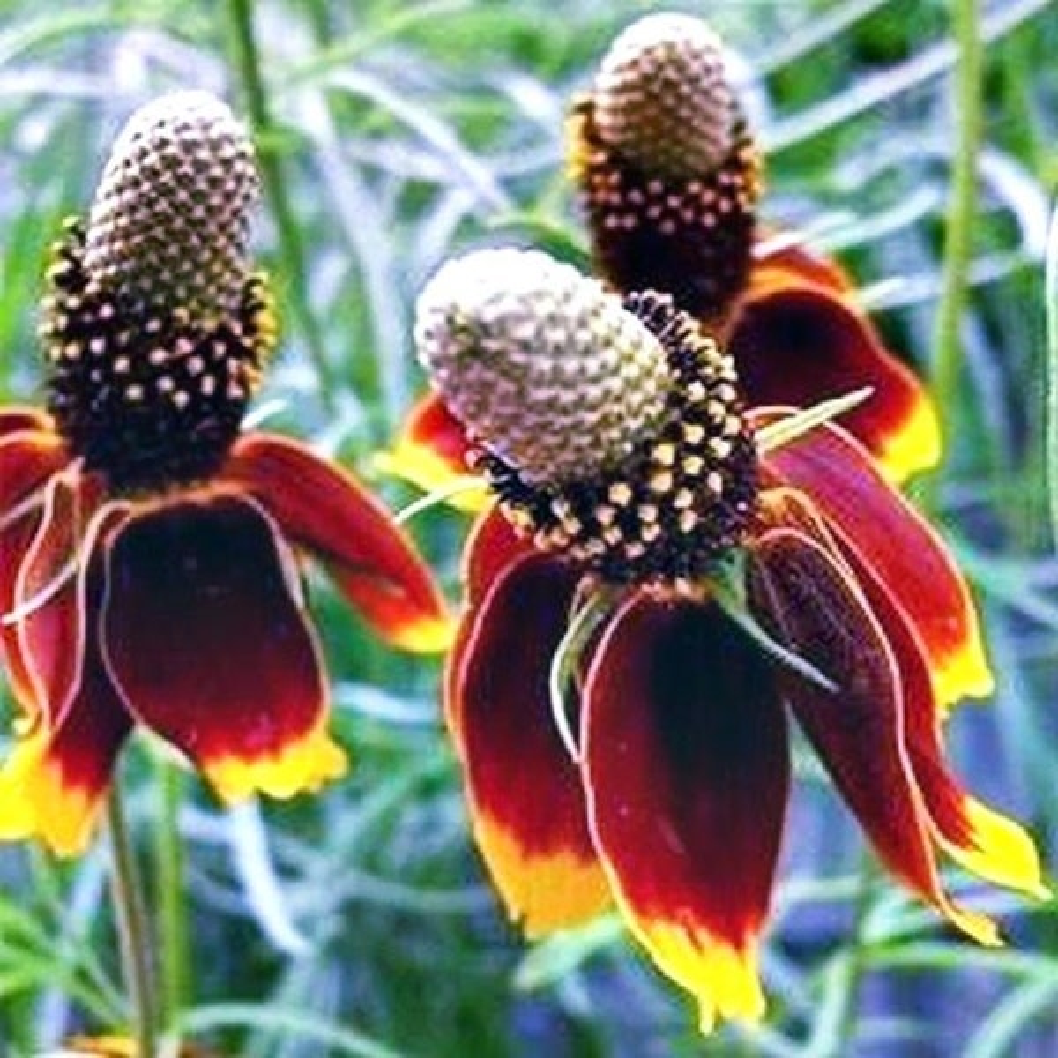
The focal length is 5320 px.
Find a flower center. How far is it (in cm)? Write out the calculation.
Location: (161, 300)
Edges: (133, 491), (189, 92)
Span in the image = sqrt((189 - 133)^2 + (491 - 92)^2) = 403 px
Actual span ≈ 2.3 cm
Distance = focal length * actual span / span in the image = 5320 * 2.3 / 403 = 30.4 cm
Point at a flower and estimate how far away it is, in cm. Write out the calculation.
Location: (686, 630)
Edges: (501, 249), (983, 942)
Span in the image = sqrt((983 - 501)^2 + (942 - 249)^2) = 844 px
Actual span ≈ 4.3 cm
Distance = focal length * actual span / span in the image = 5320 * 4.3 / 844 = 27.1 cm
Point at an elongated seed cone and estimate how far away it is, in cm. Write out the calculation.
Location: (540, 362)
Edges: (429, 283), (642, 436)
Span in the image = sqrt((642 - 429)^2 + (436 - 283)^2) = 262 px
Actual span ≈ 1.3 cm
Distance = focal length * actual span / span in the image = 5320 * 1.3 / 262 = 26.4 cm
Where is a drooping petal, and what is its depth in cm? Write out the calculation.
Location: (686, 790)
Edges: (665, 603), (707, 1030)
Span in the image = sqrt((707 - 665)^2 + (1030 - 603)^2) = 429 px
Actual span ≈ 2.2 cm
Distance = focal length * actual span / span in the image = 5320 * 2.2 / 429 = 27.3 cm
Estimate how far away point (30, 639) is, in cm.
29.5
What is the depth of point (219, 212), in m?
0.292
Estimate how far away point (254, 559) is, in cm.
31.0
